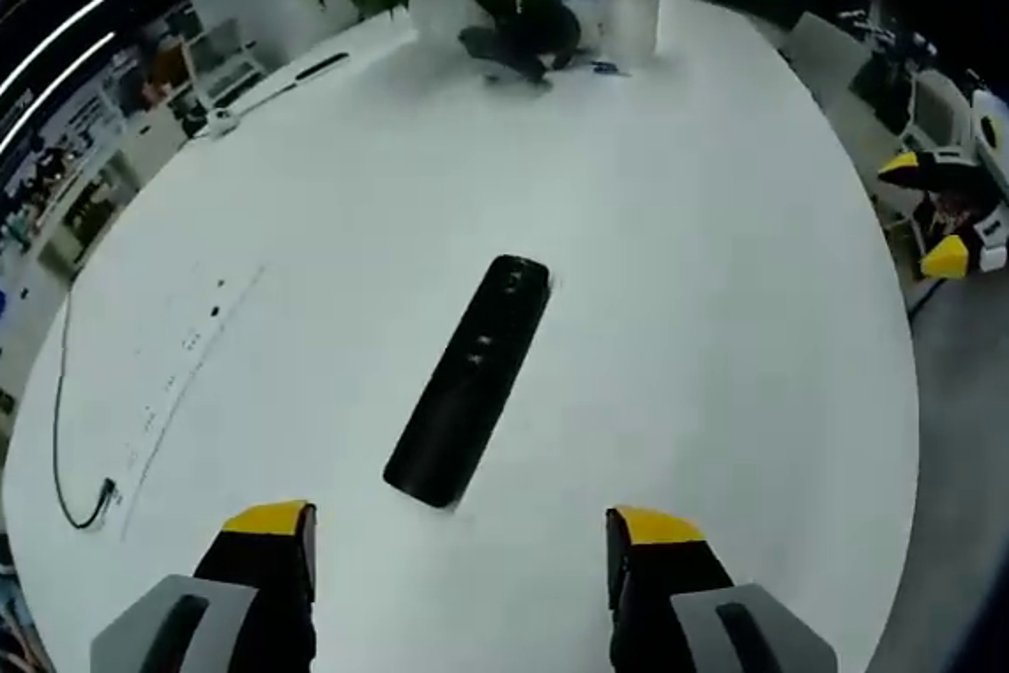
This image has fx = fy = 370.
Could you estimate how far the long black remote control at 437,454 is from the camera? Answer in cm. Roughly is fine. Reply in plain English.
Looking through the camera, the long black remote control at 437,454 is about 18 cm away.
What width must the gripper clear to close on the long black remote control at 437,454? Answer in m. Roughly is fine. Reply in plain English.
The breadth of the long black remote control at 437,454 is about 0.04 m.
